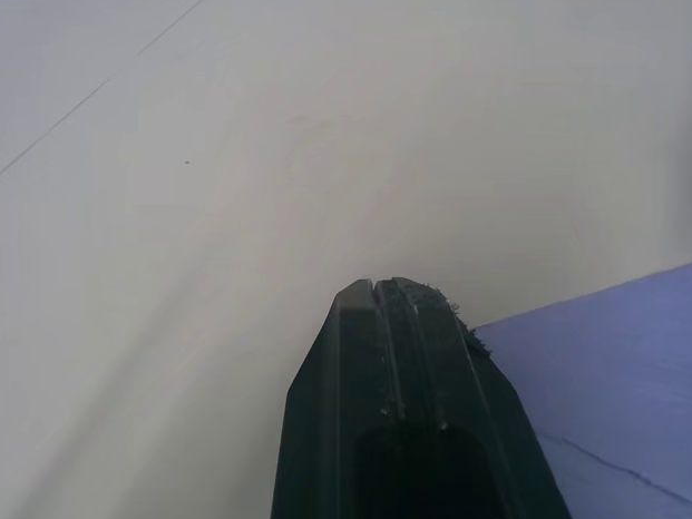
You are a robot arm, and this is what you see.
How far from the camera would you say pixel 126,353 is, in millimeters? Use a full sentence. The camera is separated from pixel 126,353 by 106 millimeters.
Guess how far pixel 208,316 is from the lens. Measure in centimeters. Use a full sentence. From where the picture was taken, pixel 208,316 is about 10.8 centimeters away.
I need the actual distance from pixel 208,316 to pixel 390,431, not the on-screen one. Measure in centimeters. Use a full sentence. Between pixel 208,316 and pixel 390,431, the distance is 6.5 centimeters.
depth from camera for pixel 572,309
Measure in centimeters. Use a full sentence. The distance from the camera to pixel 572,309 is 9.5 centimeters.
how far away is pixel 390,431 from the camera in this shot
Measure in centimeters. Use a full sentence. Pixel 390,431 sits 5.6 centimeters from the camera.
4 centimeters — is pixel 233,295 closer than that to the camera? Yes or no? no
